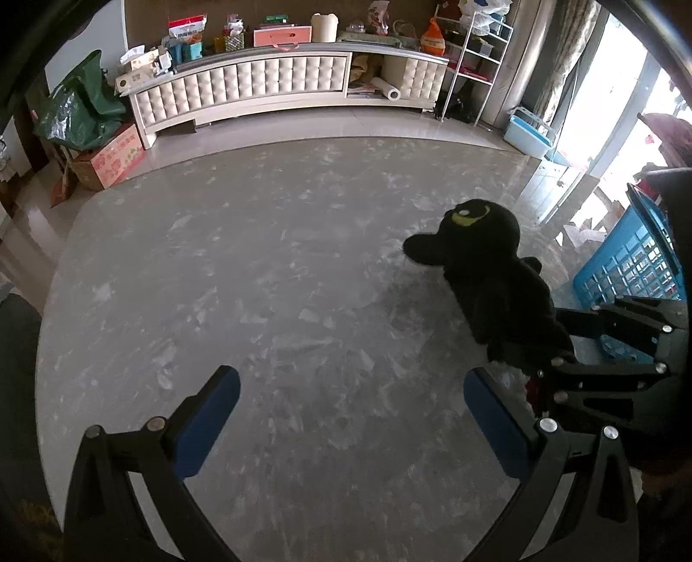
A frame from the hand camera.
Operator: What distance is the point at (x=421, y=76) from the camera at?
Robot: 108.0cm
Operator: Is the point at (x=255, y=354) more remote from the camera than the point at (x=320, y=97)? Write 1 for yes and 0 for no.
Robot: 0
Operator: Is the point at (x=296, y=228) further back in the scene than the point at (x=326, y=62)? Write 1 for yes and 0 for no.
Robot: 0
